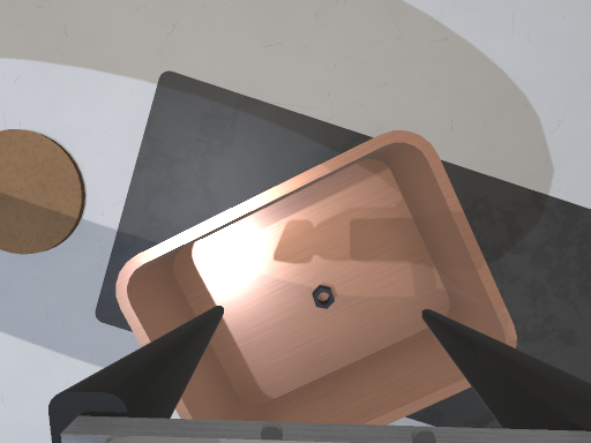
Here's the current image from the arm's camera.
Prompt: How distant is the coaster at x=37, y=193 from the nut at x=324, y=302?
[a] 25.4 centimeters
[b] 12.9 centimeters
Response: a

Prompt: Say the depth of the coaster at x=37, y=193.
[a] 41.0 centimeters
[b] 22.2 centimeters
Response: b

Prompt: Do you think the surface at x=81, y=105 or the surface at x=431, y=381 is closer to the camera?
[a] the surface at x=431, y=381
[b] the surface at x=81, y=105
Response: a

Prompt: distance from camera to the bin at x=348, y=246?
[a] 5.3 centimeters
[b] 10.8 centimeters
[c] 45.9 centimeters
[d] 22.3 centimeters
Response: d

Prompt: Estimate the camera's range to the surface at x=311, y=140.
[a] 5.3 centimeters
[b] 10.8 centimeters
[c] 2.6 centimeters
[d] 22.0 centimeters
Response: d

